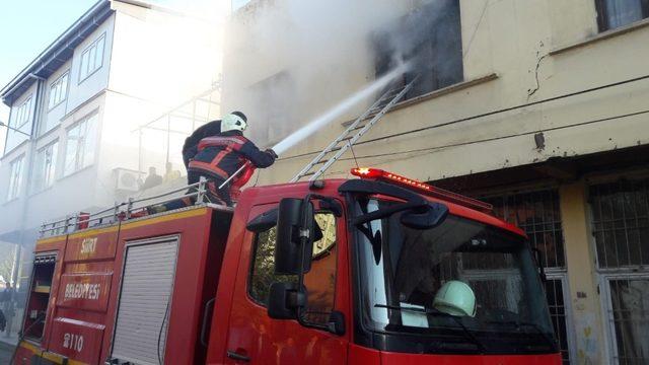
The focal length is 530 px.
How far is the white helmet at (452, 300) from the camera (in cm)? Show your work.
Edges: (432, 301), (476, 301)
Actual size: about 22.0 cm
Apparent size = 476 - 432 = 44 px
Depth = focal length * actual size / apparent size = 530 * 22.0 / 44 = 265.0 cm
